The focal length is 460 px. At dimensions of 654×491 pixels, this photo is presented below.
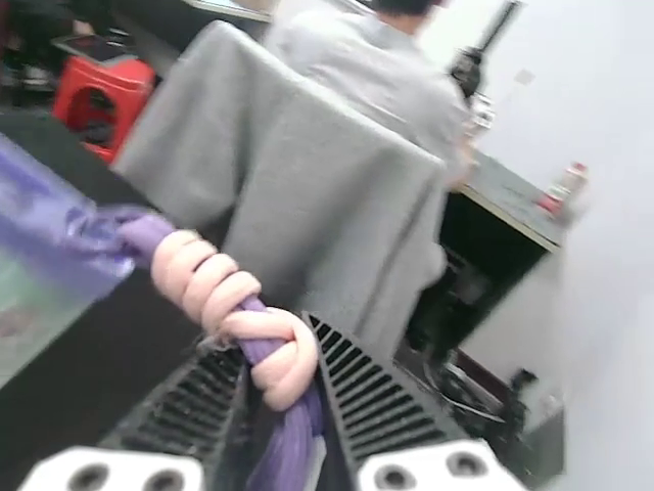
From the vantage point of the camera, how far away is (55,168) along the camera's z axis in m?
0.658

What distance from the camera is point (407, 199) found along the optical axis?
0.704m

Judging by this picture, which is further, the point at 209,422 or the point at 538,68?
the point at 538,68

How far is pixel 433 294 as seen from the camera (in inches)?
70.88

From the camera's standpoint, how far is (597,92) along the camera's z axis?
5.234ft

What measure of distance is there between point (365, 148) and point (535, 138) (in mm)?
1291

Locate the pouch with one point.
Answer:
(41, 219)

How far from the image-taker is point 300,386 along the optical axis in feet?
0.354

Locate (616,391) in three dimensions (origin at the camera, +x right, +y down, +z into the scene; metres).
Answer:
(0.775, 0.393, 1.212)

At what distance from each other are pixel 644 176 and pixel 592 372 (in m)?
0.666

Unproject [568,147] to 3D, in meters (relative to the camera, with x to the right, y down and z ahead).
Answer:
(0.895, -0.335, 1.676)

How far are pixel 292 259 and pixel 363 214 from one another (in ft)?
0.491

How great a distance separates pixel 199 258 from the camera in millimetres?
128

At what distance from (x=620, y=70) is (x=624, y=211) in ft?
1.540

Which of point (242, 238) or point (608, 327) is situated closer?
point (242, 238)

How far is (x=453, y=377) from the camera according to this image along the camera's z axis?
69.87 inches

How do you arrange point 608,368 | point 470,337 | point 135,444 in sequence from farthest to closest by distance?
1. point 470,337
2. point 608,368
3. point 135,444

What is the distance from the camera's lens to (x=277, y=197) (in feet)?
2.521
